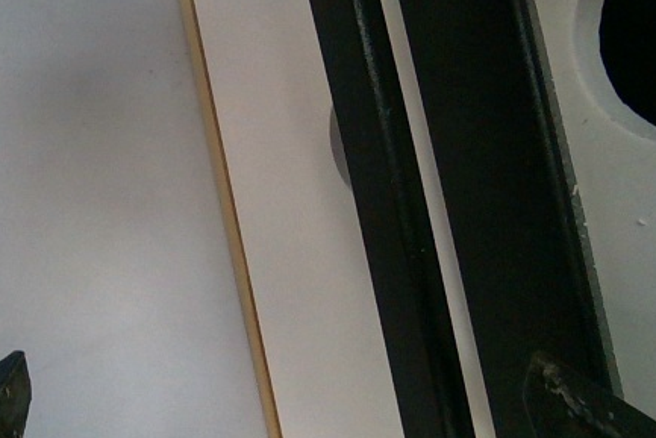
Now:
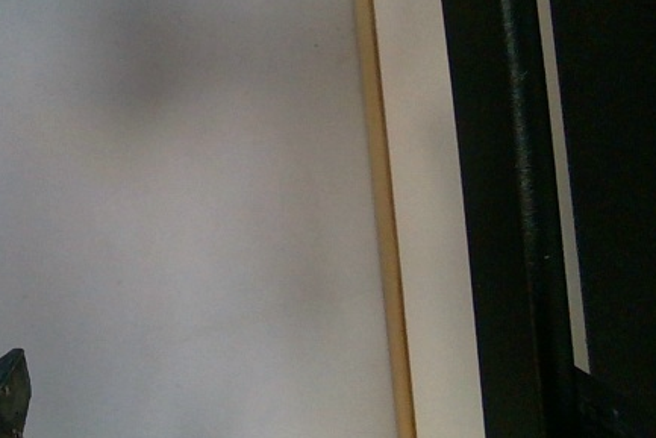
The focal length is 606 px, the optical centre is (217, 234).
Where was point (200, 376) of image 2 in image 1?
[64, 404]
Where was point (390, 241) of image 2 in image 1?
[238, 251]
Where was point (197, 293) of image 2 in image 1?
[53, 322]
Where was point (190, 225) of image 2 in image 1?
[38, 256]
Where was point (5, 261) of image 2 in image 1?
out of view
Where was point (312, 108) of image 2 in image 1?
[153, 131]
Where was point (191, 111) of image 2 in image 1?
[30, 144]
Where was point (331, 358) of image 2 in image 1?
[194, 369]
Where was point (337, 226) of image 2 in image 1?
[188, 242]
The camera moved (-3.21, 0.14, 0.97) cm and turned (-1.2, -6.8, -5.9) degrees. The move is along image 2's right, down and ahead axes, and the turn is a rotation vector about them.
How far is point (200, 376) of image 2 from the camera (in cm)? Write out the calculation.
Match in image 1: (64, 404)
Lens distortion: small
With the camera's turn undone = (64, 404) rotated by (1.2, 6.8, 5.9) degrees = (124, 374)
Parallax in x = 124 - 200 = -76 px
Pixels from centre = 124 - 217 = -93 px
Depth = (focal length * move right - pixels from centre * move ahead) / parallax = (606 * (-3.21) - (-93) * 0.97) / (-76) = (-1945.26 - (-90.21)) / (-76) = -1855.05 / (-76) = 24.4 cm
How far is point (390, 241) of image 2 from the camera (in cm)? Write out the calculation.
Match in image 1: (238, 251)
Lens distortion: small
With the camera's turn undone = (238, 251) rotated by (1.2, 6.8, 5.9) degrees = (309, 244)
Parallax in x = 309 - 390 = -81 px
Pixels from centre = 309 - 217 = 92 px
Depth = (focal length * move right - pixels from centre * move ahead) / parallax = (606 * (-3.21) - 92 * 0.97) / (-81) = (-1945.26 - 89.24) / (-81) = -2034.5 / (-81) = 25.1 cm
